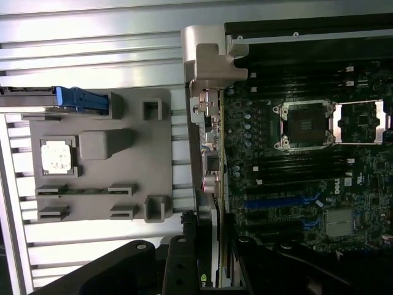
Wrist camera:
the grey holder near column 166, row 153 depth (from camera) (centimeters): 38.4
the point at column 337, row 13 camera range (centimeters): 36.7
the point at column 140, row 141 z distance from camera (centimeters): 38.1
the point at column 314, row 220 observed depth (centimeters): 38.8
